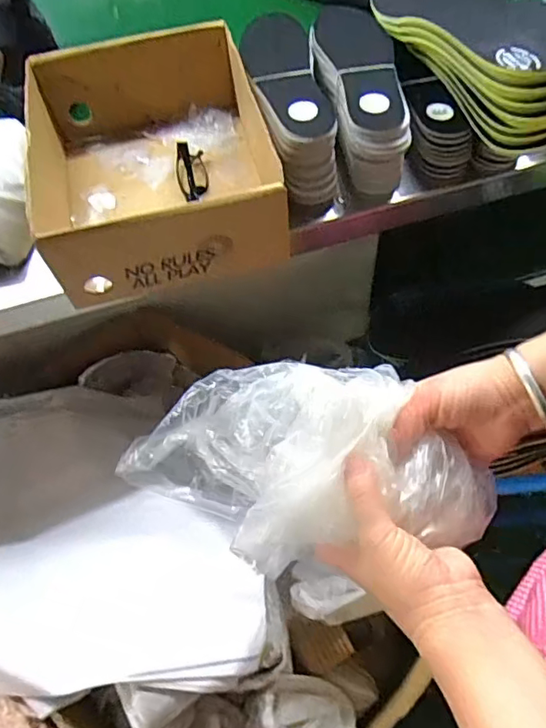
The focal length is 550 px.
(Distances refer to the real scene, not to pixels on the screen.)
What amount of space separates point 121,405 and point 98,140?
33.7cm

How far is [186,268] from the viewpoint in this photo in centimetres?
51.1

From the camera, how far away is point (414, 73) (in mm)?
613

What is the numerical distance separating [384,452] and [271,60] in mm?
499

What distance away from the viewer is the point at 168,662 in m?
0.572

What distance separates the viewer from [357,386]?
1.195ft

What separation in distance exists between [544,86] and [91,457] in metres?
0.621

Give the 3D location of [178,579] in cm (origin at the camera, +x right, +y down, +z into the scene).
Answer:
(-10.7, 24.4, 62.8)

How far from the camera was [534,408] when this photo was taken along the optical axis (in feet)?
1.135

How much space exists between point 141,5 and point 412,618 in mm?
1098

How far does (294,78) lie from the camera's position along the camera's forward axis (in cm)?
55.2

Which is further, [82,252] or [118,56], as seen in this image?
[118,56]

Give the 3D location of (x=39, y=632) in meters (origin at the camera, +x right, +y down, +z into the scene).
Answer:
(-0.253, 0.291, 0.601)

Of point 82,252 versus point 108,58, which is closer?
point 82,252

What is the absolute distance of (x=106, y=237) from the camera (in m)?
0.460

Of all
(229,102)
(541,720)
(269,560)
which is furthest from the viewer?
(229,102)

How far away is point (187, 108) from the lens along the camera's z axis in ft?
2.127

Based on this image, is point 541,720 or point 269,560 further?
point 269,560

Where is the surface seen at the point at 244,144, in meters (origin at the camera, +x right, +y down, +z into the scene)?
(-0.032, -0.244, 0.616)

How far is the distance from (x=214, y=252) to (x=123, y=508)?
345mm

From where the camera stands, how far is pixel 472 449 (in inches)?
14.85

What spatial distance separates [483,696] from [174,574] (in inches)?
16.77

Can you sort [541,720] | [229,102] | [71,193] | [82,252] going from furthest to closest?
1. [229,102]
2. [71,193]
3. [82,252]
4. [541,720]
